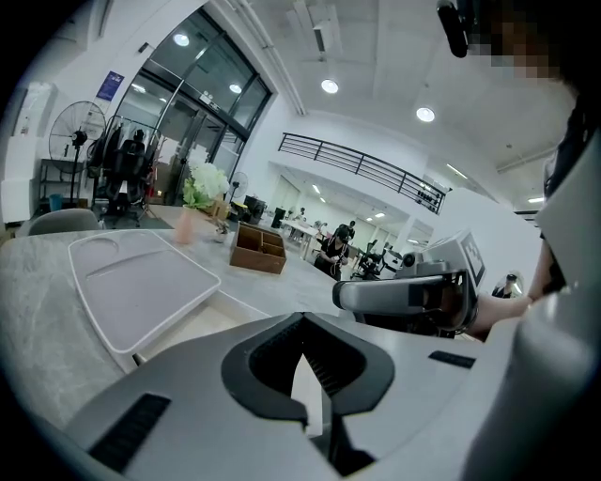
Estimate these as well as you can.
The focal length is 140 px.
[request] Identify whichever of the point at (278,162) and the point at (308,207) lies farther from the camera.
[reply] the point at (308,207)
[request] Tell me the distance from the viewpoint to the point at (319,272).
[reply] approximately 2.4 feet
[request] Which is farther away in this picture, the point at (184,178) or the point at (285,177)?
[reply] the point at (285,177)
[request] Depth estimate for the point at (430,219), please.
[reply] approximately 11.9 feet
